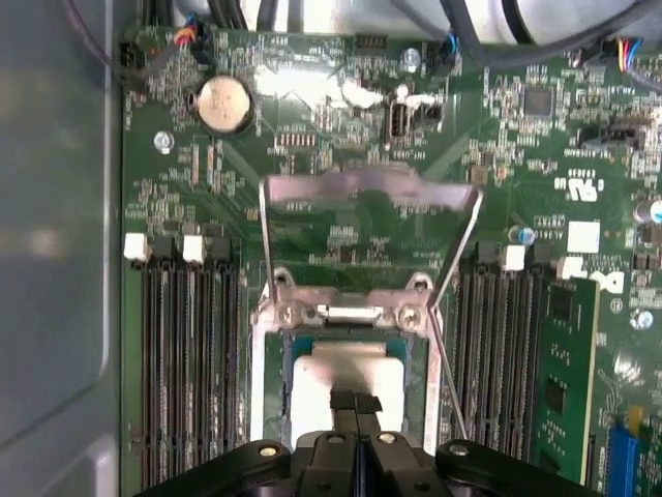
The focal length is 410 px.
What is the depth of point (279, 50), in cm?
15.9
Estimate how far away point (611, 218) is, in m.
0.17
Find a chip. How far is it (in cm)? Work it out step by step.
Pixel: (536, 97)
Opposite edges: (523, 102), (551, 102)
Size in the image = 551 − 523 = 28 px
Real size ≈ 1.1 cm
Distance = focal length × real size ÷ size in the image = 410 × 1.1 ÷ 28 = 16.1 cm
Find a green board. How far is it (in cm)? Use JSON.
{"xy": [504, 137], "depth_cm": 16.4}
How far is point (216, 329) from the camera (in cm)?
16.3
